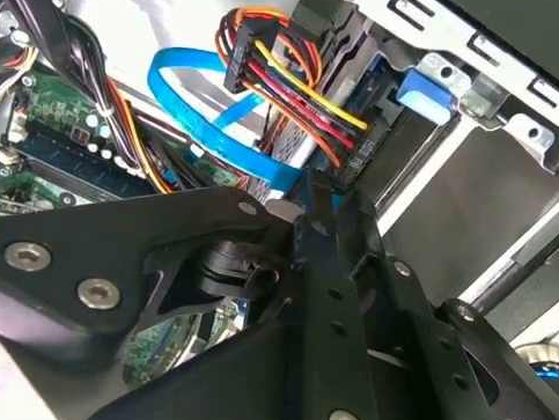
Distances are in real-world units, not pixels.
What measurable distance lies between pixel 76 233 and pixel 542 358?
0.44m

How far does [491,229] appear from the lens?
19.0 cm

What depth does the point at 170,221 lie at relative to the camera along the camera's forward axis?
0.10 metres

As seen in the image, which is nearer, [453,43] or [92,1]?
[453,43]

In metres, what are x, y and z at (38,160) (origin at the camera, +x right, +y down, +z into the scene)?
(-0.147, -0.030, 0.287)

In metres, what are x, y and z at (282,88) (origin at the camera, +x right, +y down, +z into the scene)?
(0.001, -0.039, 0.149)

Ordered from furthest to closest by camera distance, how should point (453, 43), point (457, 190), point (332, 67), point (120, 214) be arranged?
point (457, 190), point (332, 67), point (453, 43), point (120, 214)

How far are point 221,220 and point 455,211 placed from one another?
168 mm

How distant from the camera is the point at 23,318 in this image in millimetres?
65

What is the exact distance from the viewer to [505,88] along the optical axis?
13.9cm

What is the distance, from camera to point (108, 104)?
0.23m

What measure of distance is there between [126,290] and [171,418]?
0.072ft

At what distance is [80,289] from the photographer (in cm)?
7.0

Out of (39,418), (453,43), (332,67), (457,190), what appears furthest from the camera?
(457,190)

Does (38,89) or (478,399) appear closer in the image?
(478,399)

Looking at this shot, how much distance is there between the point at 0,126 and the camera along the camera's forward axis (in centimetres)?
31.4

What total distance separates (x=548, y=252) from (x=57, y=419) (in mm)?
149

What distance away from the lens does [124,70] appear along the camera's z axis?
11.92 inches

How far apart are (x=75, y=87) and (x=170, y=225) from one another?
168 mm

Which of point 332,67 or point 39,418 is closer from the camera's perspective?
point 39,418

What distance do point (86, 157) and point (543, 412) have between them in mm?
290

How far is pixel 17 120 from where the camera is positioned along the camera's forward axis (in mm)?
299

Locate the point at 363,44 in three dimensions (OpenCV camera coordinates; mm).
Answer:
(30, -59, 165)
